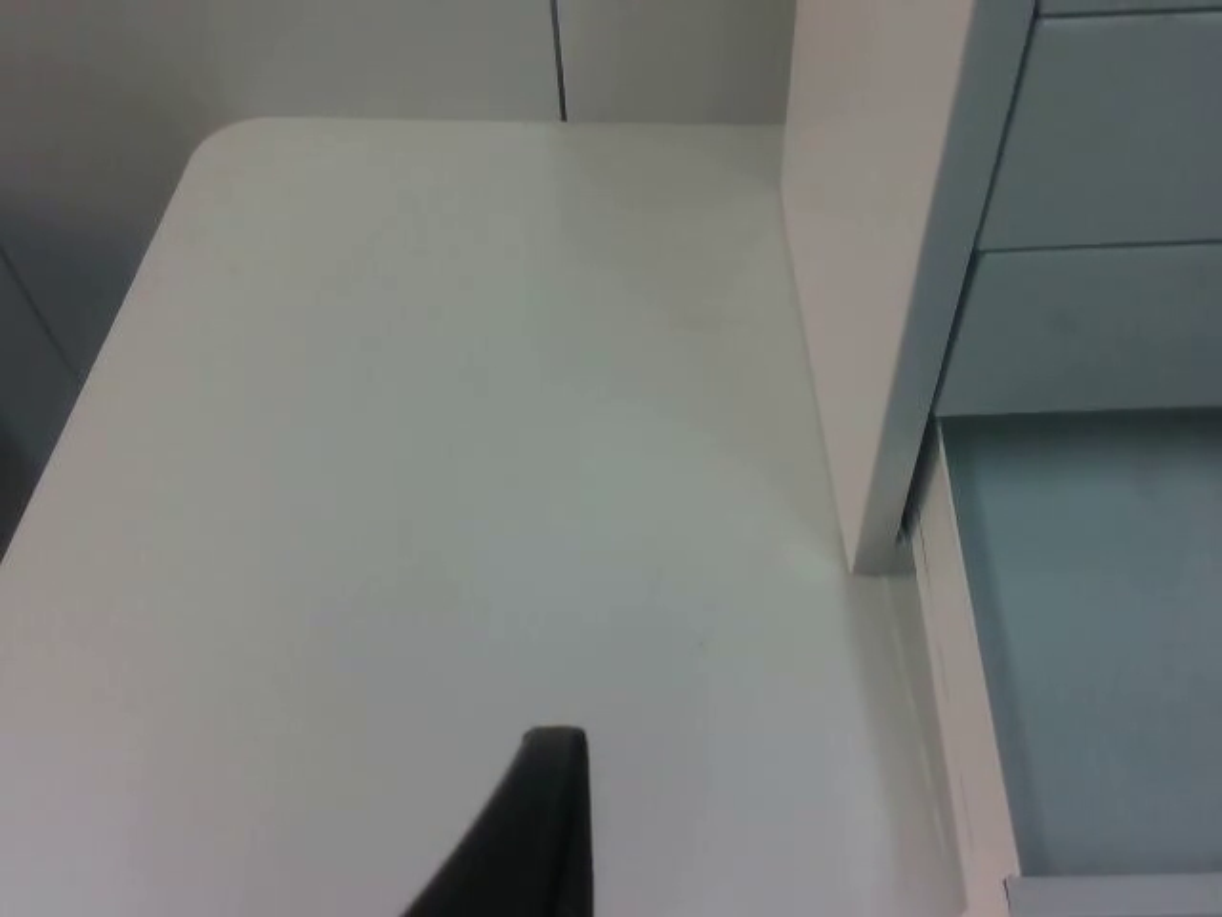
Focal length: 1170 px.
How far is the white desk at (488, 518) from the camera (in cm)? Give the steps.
Physical span ~ 34.9 cm
Opposite edges: (23, 518), (833, 518)
Span in the image = 833 - 23 = 810 px
Depth = focal length * physical span / span in the image = 1170 * 34.9 / 810 = 50.4 cm
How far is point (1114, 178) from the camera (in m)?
0.33
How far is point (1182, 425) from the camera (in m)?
0.50
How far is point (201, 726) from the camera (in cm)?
44.5
